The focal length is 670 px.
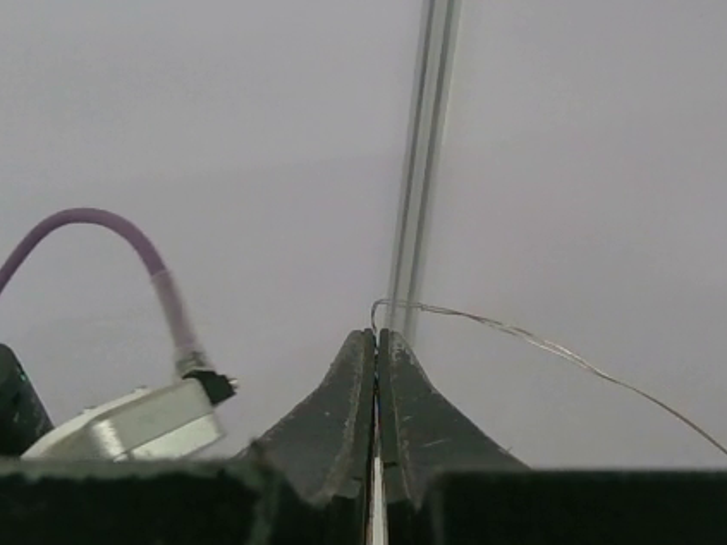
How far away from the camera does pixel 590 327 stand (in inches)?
26.39

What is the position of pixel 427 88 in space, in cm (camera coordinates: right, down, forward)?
(7.4, -21.3, 77.6)

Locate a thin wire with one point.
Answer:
(580, 361)

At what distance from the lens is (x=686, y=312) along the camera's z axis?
58.3cm

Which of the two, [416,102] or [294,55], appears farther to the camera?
[416,102]

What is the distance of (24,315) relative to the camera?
631mm

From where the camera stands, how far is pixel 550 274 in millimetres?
700

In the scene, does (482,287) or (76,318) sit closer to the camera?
(76,318)

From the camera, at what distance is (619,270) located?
63.0cm

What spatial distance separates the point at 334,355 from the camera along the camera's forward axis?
884 mm

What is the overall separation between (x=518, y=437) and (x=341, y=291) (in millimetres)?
276

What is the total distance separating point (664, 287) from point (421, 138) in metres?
0.336

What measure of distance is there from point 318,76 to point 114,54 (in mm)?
210

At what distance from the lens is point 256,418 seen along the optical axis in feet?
2.784

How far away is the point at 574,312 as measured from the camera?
2.242ft

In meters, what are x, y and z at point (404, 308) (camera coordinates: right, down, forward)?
(0.055, 0.048, 0.896)

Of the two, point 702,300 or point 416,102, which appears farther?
point 416,102

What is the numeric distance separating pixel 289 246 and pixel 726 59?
0.472 metres
